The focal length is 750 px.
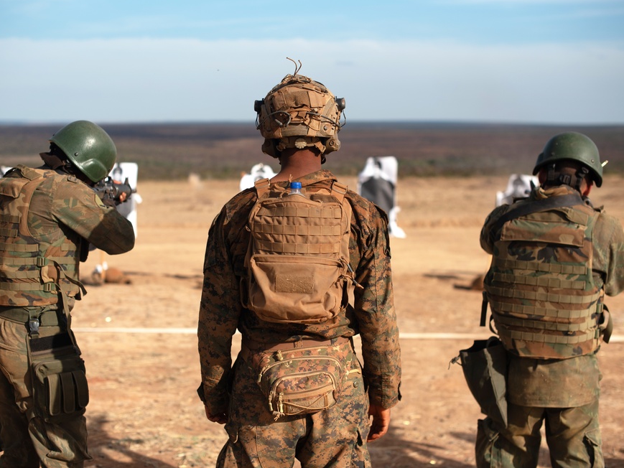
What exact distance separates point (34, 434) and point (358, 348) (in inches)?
195

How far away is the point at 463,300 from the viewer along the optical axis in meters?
10.8

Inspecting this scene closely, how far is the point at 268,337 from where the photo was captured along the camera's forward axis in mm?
3021

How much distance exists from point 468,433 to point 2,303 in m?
3.74

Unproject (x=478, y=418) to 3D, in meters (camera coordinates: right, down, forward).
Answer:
(1.41, 1.56, 6.38)

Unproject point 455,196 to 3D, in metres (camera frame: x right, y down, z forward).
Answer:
(5.60, -1.47, 29.27)

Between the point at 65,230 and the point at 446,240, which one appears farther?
the point at 446,240

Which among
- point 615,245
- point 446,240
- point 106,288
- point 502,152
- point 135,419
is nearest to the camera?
point 615,245

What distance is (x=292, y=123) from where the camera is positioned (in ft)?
9.93

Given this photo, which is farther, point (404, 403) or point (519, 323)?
point (404, 403)

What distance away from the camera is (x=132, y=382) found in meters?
6.89

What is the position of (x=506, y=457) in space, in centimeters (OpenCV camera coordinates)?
(109, 125, 419)

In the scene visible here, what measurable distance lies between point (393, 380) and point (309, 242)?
769mm

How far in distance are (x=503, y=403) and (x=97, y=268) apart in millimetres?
8467

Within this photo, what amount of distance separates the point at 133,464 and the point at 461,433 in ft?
8.43

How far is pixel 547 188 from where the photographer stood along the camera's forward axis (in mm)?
4268

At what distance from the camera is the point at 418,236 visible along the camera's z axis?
17856mm

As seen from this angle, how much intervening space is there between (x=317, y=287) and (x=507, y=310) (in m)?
1.73

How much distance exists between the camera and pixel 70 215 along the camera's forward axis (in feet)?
13.1

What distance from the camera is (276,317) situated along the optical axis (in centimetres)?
282

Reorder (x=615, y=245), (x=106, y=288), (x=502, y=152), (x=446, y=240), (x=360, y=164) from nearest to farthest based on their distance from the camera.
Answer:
(x=615, y=245) < (x=106, y=288) < (x=446, y=240) < (x=360, y=164) < (x=502, y=152)

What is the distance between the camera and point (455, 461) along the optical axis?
5.44 metres
